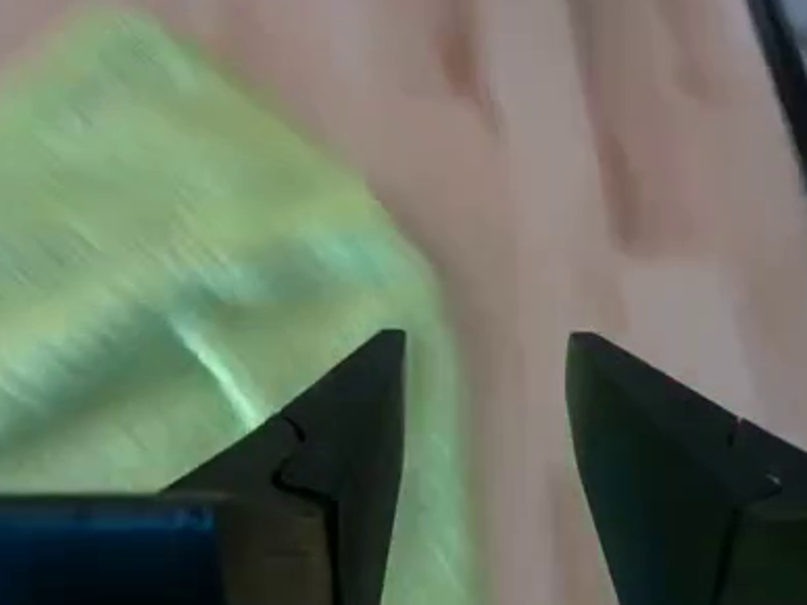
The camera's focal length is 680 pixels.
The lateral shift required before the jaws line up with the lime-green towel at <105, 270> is 0.099 metres left.
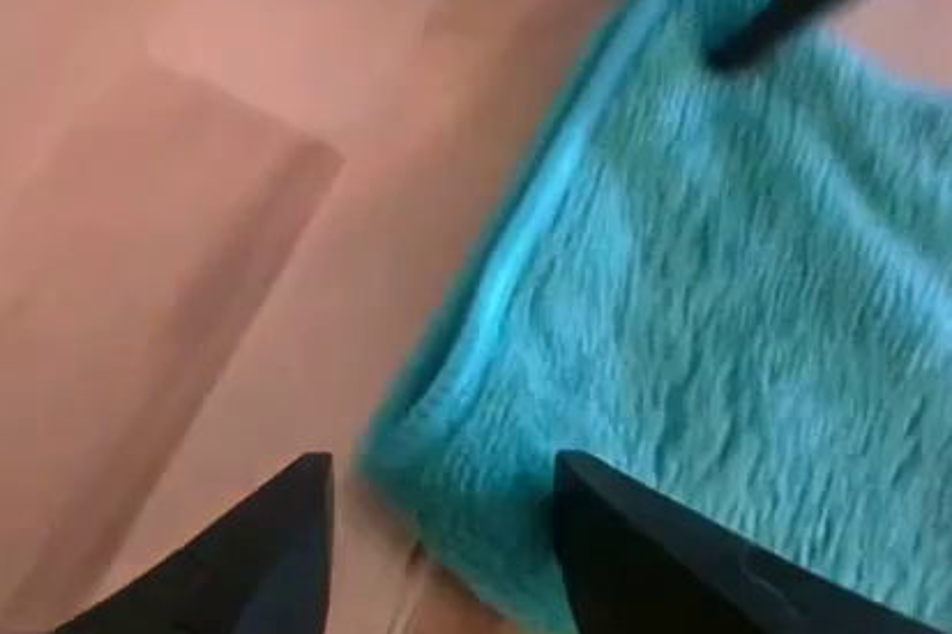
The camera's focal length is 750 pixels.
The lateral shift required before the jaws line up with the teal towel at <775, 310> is 0.066 metres right.
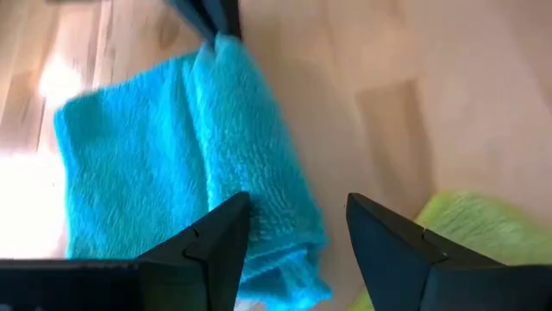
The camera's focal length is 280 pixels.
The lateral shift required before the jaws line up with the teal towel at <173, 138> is 0.069 metres left.
